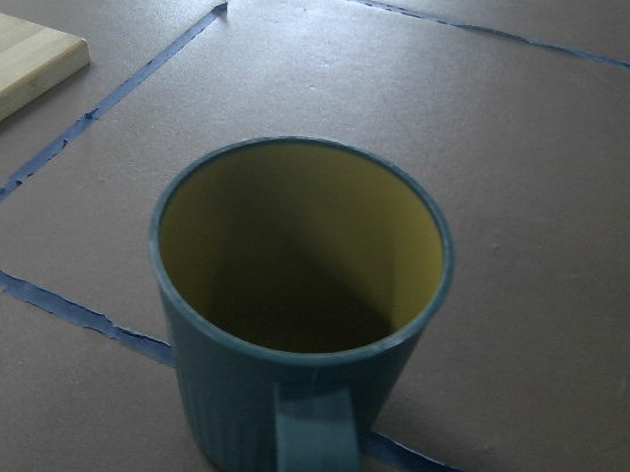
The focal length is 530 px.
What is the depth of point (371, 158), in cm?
17.1
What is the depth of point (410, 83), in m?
0.387
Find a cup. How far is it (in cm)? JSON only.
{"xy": [302, 253], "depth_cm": 20.3}
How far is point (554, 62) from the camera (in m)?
0.424
